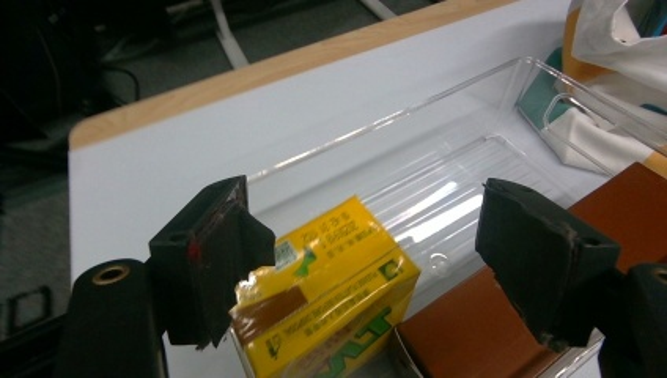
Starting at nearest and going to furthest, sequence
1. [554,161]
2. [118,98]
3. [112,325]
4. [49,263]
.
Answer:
[112,325], [554,161], [49,263], [118,98]

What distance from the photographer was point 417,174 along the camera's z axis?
0.289 metres

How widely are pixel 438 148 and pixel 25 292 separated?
1134mm

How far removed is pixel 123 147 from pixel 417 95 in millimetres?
295

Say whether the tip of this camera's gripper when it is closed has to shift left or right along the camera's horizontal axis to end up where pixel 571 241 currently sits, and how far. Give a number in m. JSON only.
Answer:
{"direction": "right", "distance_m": 0.038}

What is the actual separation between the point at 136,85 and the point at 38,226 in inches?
27.67

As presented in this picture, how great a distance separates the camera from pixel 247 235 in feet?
0.293

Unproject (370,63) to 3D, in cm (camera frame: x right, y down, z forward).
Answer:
(4.2, -14.3, 38.9)

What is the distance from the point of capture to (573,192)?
0.877ft

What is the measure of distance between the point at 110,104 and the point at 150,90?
0.530ft

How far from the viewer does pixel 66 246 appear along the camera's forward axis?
0.985 metres

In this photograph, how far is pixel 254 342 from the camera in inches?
4.22

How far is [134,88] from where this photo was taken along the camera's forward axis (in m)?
1.445

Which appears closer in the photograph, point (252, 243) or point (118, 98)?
point (252, 243)

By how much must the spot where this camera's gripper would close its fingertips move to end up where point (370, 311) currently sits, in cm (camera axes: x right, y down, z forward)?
(0.3, 3.5, 0.6)

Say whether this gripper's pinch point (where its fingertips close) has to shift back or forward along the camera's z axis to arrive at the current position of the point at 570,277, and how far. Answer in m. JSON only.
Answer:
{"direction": "back", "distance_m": 0.046}

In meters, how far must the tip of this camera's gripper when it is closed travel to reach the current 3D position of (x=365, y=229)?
0.018

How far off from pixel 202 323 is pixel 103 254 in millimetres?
243

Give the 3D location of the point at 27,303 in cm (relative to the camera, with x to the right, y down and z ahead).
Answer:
(-79.9, 29.6, 88.6)

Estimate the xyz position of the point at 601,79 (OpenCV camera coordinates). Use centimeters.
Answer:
(21.9, -9.0, 27.7)

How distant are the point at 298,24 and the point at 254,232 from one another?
1809 mm

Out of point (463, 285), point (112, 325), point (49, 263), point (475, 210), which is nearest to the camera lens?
point (112, 325)

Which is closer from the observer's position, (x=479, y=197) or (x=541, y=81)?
(x=479, y=197)

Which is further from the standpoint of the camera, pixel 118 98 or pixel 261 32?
pixel 261 32

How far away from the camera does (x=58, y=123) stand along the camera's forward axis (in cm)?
122.0

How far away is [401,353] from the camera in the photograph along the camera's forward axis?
16.0 cm

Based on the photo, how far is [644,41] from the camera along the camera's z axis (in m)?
0.229
